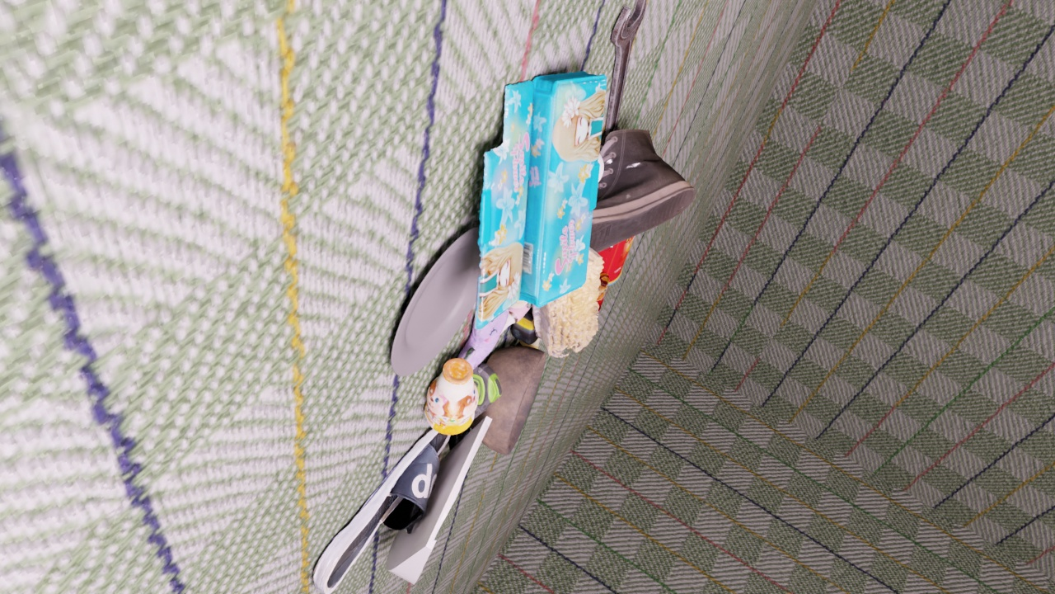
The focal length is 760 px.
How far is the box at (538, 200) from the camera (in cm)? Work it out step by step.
Edges: (551, 73), (530, 304)
Physical size across the line of sight ≈ 22.4 cm
Size in pixels = √((551 - 530)² + (304 - 73)²) = 232 px
Distance = focal length · physical size / size in pixels = 760 · 22.4 / 232 = 73.4 cm
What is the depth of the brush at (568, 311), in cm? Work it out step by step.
Edges: (603, 262), (536, 331)
Physical size across the line of sight ≈ 12.8 cm
Size in pixels = √((603 - 536)² + (331 - 262)²) = 96 px
Distance = focal length · physical size / size in pixels = 760 · 12.8 / 96 = 101.3 cm
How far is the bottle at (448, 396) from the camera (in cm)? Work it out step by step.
Edges: (462, 358), (443, 434)
Physical size across the line of sight ≈ 9.5 cm
Size in pixels = √((462 - 443)² + (434 - 358)²) = 78 px
Distance = focal length · physical size / size in pixels = 760 · 9.5 / 78 = 92.6 cm
